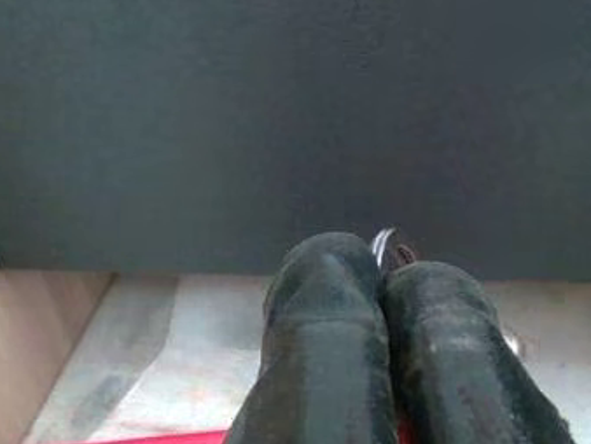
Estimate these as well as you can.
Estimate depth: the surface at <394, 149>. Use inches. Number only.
25
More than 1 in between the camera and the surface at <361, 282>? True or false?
true
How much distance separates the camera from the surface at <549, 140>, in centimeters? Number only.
61
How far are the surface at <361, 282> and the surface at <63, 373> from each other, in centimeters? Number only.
98
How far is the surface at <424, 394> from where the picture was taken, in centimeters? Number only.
6
